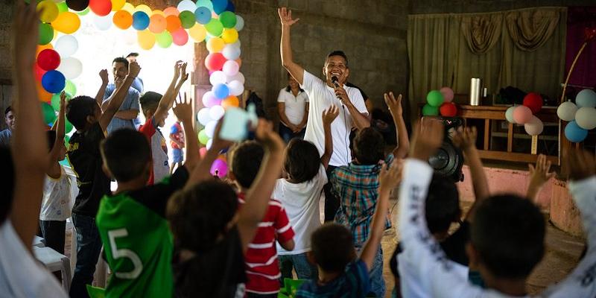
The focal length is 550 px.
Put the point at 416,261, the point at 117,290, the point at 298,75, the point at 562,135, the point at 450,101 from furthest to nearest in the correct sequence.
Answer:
the point at 450,101, the point at 562,135, the point at 298,75, the point at 117,290, the point at 416,261

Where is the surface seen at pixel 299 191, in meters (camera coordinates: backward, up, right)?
(-2.36, -0.18, 0.00)

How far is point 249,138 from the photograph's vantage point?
4.61 meters

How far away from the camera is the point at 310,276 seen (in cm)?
244

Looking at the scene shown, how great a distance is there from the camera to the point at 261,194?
1358 mm

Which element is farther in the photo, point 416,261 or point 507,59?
point 507,59

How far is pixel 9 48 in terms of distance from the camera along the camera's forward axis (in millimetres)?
4582

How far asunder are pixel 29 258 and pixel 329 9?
7267 mm

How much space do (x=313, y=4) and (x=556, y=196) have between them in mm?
4262

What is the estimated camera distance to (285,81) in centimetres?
733

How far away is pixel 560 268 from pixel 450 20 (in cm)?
632

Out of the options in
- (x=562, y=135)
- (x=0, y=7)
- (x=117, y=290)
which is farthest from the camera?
(x=562, y=135)

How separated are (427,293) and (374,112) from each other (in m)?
6.19

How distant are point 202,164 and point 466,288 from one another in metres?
0.80

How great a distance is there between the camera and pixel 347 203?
238cm

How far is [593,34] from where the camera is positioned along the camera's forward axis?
6.33m

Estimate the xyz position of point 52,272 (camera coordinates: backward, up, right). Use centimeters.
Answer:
(-221, -50, -99)

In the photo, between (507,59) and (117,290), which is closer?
(117,290)

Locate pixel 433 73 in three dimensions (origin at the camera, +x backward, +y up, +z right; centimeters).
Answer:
(-939, 130, 233)

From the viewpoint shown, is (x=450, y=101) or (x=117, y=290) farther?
(x=450, y=101)

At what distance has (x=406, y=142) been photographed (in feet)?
7.99

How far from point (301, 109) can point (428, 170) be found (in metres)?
5.06

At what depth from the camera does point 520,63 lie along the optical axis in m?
8.79
